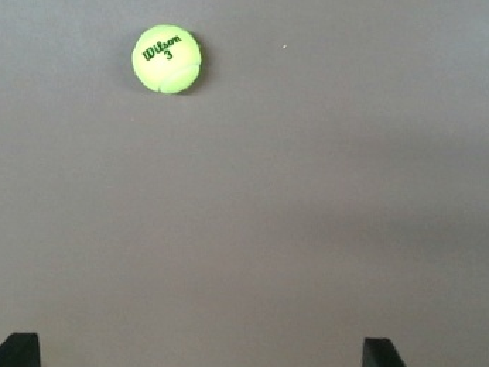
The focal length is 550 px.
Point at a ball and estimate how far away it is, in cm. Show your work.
Position in the image: (167, 52)
Edges: (133, 59), (201, 59)
Size in pixels = 201 - 133 = 68 px
Physical size: about 6.8 cm
Distance = focal length * physical size / size in pixels = 550 * 6.8 / 68 = 55.0 cm
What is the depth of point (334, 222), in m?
0.618
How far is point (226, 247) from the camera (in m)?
0.627
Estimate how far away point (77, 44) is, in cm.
59.4
